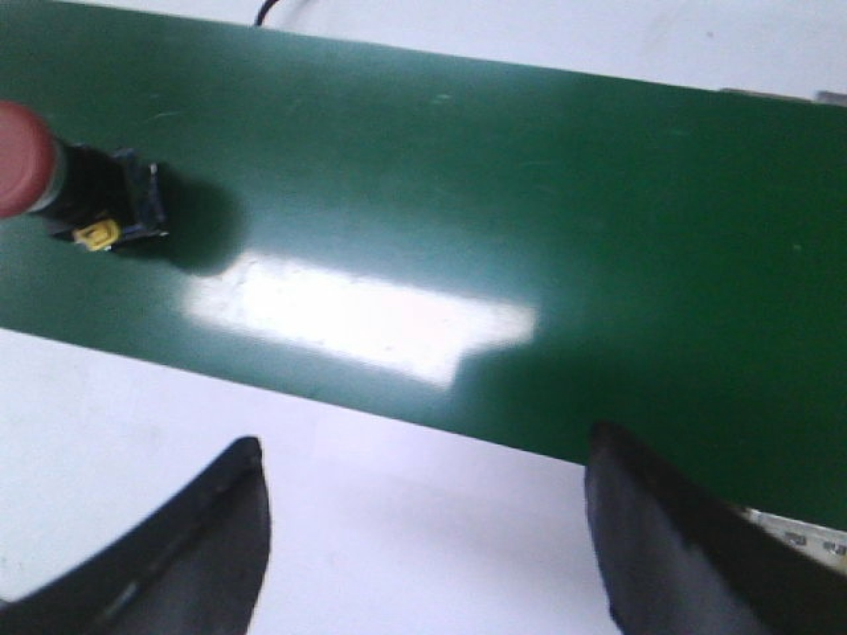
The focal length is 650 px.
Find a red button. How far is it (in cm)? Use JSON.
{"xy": [28, 151], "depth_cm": 18.0}
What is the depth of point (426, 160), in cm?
26.0
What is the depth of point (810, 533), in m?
0.231
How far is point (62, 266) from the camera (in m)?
0.279
